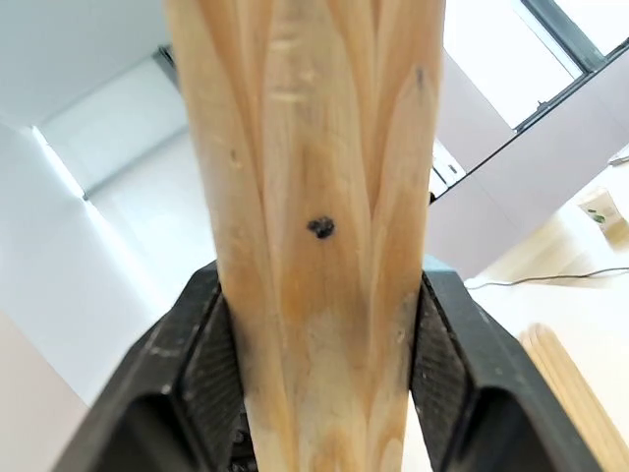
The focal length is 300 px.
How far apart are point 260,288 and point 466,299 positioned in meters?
0.044

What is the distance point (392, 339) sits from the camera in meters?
0.071

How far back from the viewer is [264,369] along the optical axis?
7.1cm

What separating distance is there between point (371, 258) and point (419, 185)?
0.018m

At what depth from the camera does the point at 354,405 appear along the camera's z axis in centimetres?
7.5

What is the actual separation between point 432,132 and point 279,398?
0.233ft

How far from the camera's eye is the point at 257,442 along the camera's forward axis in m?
0.083

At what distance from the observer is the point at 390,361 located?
73 mm

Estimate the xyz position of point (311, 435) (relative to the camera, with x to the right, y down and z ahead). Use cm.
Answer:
(-0.3, 5.0, 7.8)

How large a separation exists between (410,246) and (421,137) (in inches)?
0.89

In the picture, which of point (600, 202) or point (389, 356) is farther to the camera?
point (600, 202)

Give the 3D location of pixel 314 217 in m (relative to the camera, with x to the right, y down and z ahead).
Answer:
(-0.001, -0.005, 0.059)

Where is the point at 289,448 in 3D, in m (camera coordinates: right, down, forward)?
(-0.009, 0.055, 0.080)

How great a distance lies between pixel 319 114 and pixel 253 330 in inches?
1.90

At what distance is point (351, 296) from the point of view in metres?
0.065

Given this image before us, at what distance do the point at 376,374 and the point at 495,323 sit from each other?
0.098 ft

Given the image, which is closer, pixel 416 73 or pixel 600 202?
pixel 416 73

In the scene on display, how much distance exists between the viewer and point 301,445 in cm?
7.9

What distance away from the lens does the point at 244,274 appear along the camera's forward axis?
0.208 feet

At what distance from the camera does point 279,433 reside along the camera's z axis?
0.078 m

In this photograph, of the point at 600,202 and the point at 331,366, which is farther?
the point at 600,202
